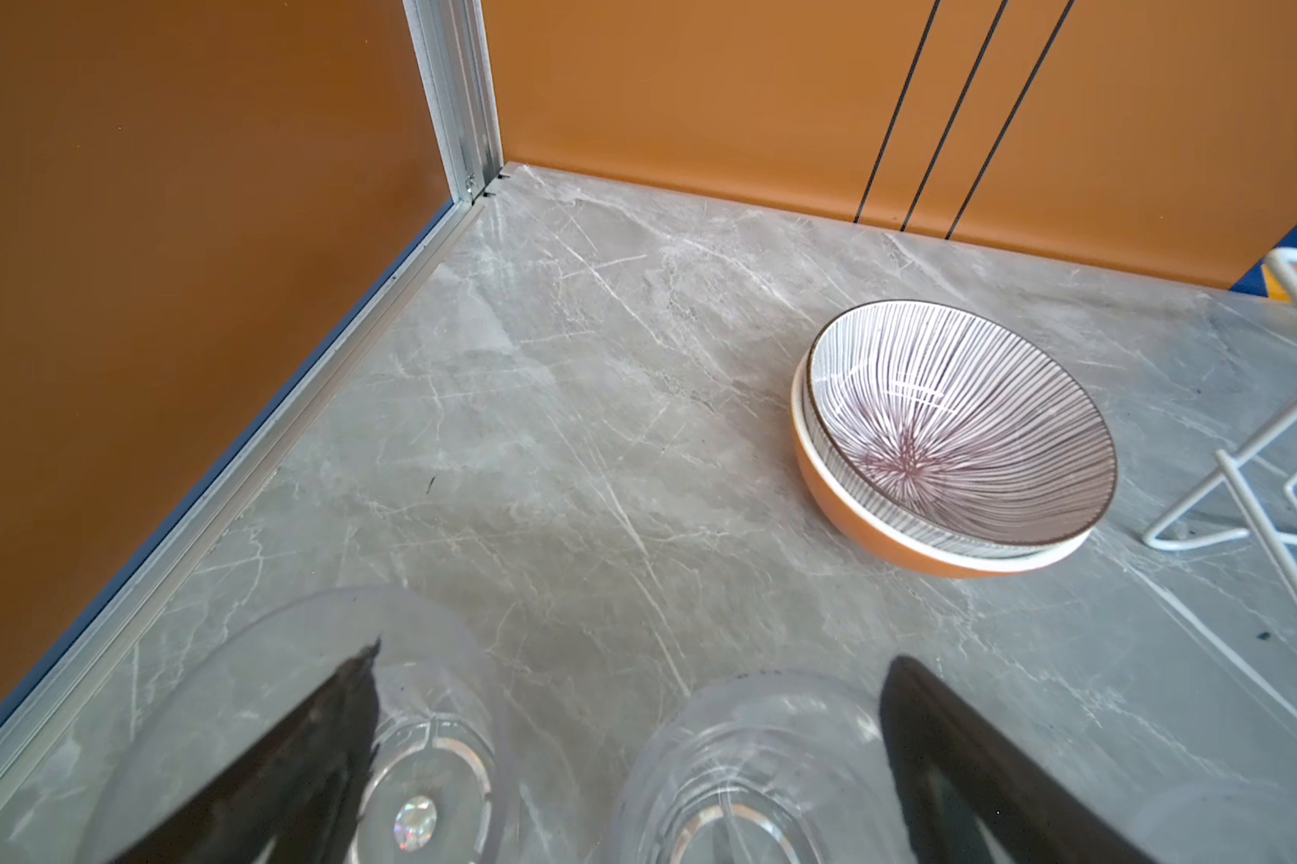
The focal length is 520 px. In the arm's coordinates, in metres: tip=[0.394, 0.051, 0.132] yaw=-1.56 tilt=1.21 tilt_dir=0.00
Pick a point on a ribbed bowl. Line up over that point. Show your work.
Ribbed bowl: at (962, 424)
Spot straight below the gripper: (615, 792)
Gap right in the picture ≈ 0.163 m
Gap up in the picture ≈ 0.129 m
Picture right, in the arm's axes = (cos(yaw), sin(yaw)) = (cos(-1.56), sin(-1.56)) = (0.011, -1.000)
Picture up, in the arm's axes = (-sin(yaw), cos(yaw)) = (1.000, 0.011)
Move = gap right · picture right + gap up · picture up = 0.163 · (0.011, -1.000) + 0.129 · (1.000, 0.011) = (0.131, -0.162) m
Target = tip + move = (0.394, 0.051) + (0.131, -0.162) = (0.525, -0.111) m
Length of the move = √(0.131² + (-0.162)²) = 0.208 m
Lined up to begin with (within 0.02 m)? 0.208 ≥ 0.02, so no
